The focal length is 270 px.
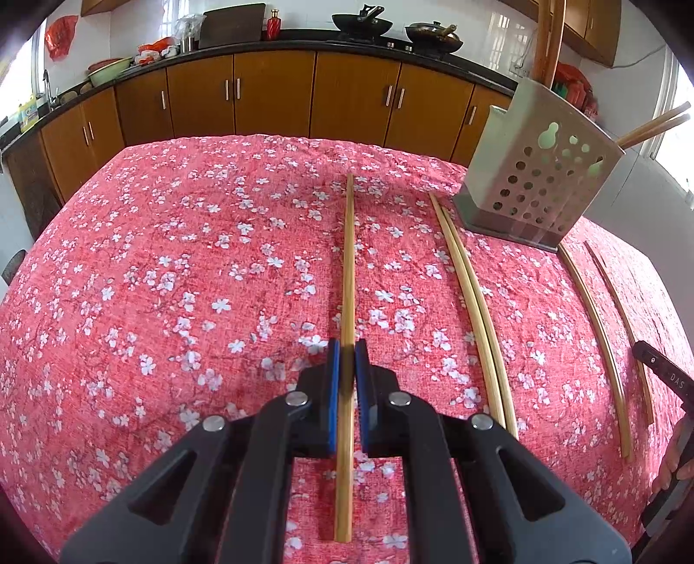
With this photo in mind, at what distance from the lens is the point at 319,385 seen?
0.289ft

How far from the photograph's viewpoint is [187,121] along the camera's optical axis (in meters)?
1.029

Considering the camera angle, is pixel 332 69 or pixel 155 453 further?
pixel 332 69

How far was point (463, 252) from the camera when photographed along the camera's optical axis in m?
0.189

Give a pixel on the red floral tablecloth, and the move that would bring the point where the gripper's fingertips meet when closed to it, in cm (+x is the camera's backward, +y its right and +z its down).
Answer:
(173,277), offset (-1.5, -11.0, -3.8)

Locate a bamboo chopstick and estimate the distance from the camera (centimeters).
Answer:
(348,269), 16.4 centimeters

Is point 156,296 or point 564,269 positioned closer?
point 156,296

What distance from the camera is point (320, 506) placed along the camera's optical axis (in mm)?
84

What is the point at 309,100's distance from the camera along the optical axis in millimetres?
1037

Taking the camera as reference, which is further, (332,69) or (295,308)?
(332,69)

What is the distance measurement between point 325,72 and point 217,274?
48.31 inches

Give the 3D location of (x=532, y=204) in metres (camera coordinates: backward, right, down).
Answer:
(-0.190, 0.168, -0.072)

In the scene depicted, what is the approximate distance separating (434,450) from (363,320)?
95 millimetres

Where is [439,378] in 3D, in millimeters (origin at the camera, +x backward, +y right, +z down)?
(-131, 50, 51)

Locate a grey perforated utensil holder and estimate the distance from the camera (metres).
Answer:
(538, 182), 0.171 metres

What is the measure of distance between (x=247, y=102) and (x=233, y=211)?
1.223 meters

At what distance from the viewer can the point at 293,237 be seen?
0.182m

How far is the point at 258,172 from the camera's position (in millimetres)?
230

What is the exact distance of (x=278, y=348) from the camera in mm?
129

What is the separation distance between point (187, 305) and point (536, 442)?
0.222 m
